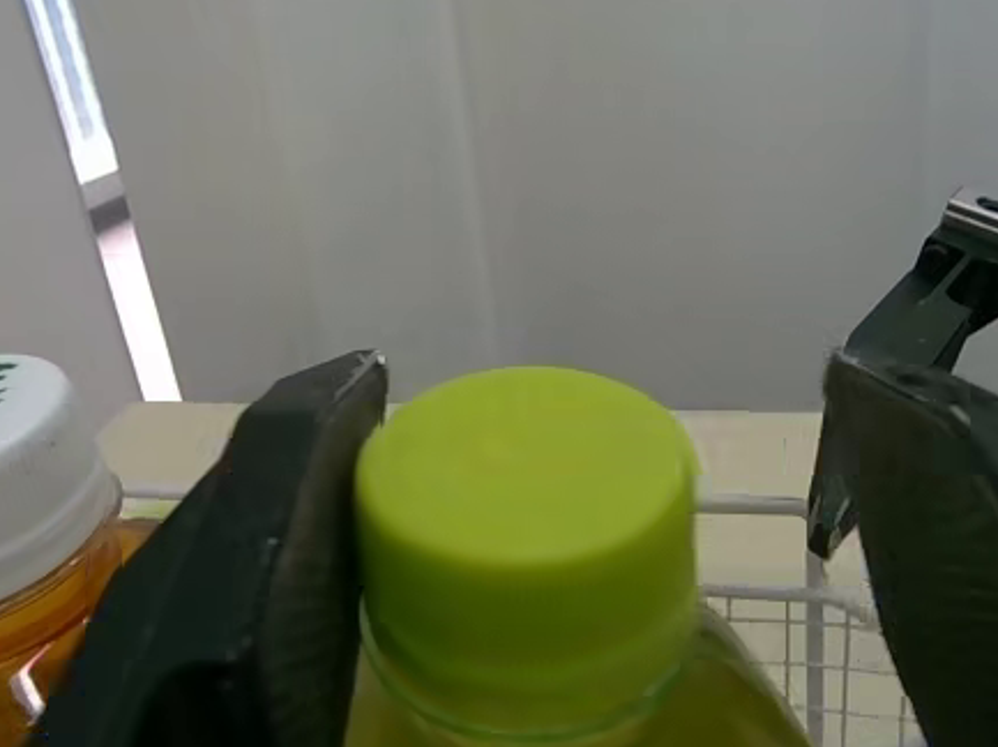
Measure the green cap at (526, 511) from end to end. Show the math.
True size ≈ 3.4 cm
Endpoints: (524, 367), (530, 729)
Size in the image = √((530 - 524)² + (729 - 367)²) = 362 px
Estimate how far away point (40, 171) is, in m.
0.821
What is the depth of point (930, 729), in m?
0.077
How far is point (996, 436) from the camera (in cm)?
7.2
